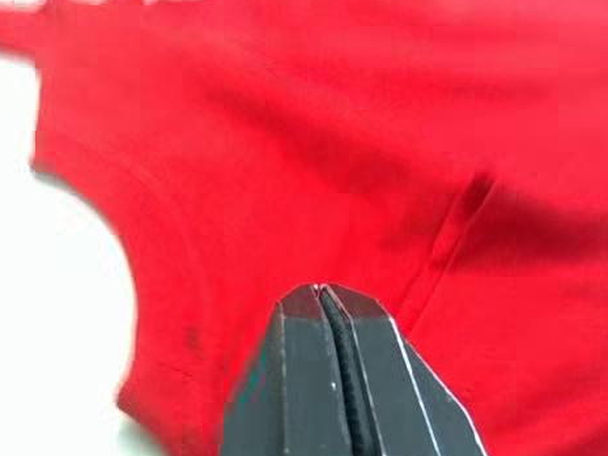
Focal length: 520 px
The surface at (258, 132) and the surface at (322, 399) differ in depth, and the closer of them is the surface at (322, 399).
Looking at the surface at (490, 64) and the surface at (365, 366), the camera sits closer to the surface at (365, 366).
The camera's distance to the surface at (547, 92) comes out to 23.2cm.
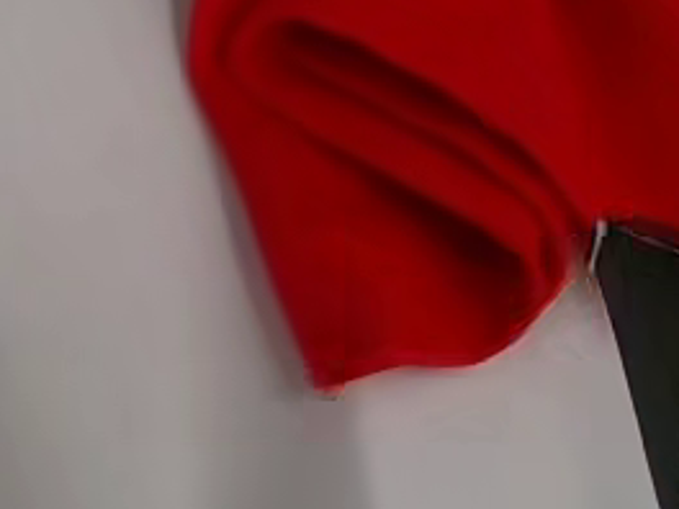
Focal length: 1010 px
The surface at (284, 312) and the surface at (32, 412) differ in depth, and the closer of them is the surface at (32, 412).
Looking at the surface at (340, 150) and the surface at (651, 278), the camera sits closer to the surface at (651, 278).
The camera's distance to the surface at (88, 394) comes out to 13.0cm.
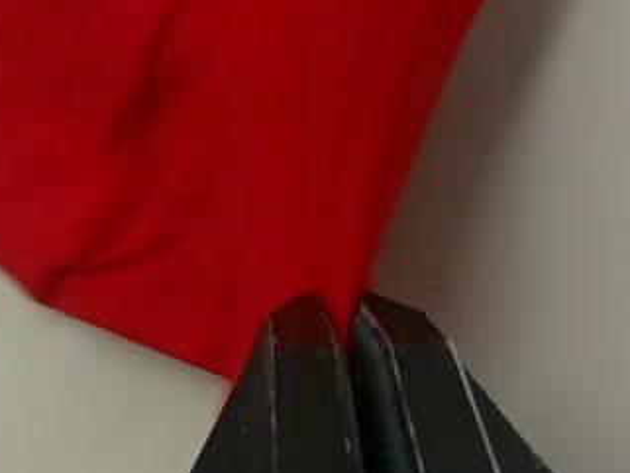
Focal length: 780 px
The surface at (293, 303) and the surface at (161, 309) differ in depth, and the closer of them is the surface at (293, 303).
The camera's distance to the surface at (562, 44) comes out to 11.9cm.
